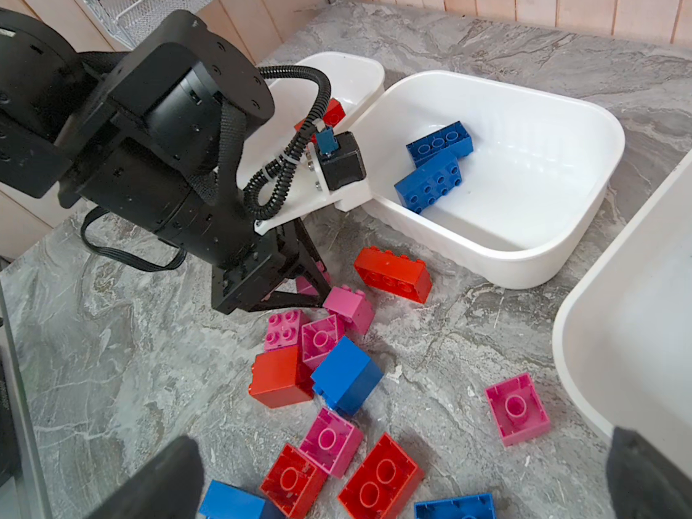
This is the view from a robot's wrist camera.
Suppose the wrist-camera picture is spun 180 degrees. Of the pink brick at x=519, y=412 or the pink square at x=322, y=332, which ends up closer to the image's bottom?
The pink square.
With the picture turned half a revolution, where would the gripper lie relative to the pink square, left or right?
Left.
Treated as a south-up map, would the pink brick at x=519, y=412 lie to the north of the pink square?
Yes.
A tight bounding box around the pink brick at x=519, y=412 must grow to also include the pink square. Which side edge has to be pushed outward, the right or left one?
Left.
